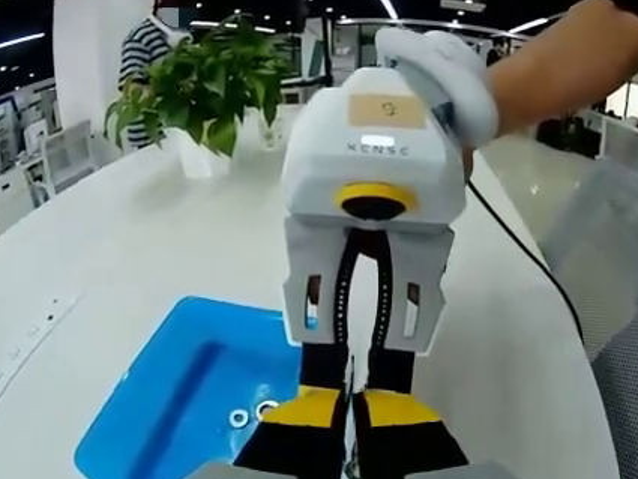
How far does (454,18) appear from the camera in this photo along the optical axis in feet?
14.081

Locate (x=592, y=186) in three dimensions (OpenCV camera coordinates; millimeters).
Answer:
(355, -73, 298)

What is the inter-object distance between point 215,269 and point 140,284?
101 millimetres

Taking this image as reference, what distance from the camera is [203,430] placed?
18.9 centimetres

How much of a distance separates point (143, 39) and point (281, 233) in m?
1.305

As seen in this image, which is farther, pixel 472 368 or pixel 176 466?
pixel 472 368

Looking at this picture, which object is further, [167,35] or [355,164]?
[167,35]

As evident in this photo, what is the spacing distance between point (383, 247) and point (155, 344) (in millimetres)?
176

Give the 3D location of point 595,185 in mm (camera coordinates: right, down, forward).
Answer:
(356, -75, 292)

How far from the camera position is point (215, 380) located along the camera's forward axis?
9.03 inches

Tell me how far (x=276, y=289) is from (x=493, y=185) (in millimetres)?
476

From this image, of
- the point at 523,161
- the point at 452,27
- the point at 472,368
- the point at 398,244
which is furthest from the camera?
the point at 452,27

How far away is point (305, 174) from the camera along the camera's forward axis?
0.103 m

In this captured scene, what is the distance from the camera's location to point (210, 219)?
0.481 meters

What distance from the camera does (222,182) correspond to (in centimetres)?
62.8

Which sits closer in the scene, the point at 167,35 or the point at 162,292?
the point at 162,292

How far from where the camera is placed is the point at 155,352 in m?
0.201

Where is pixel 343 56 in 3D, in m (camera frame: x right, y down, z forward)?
(0.391, -3.553, 5.415)

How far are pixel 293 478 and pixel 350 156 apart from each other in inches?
3.46

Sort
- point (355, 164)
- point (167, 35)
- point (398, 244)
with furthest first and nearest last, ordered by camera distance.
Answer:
point (167, 35) > point (398, 244) > point (355, 164)

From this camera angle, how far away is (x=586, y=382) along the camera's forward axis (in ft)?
0.588

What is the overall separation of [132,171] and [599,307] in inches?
41.77

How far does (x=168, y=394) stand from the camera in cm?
20.7
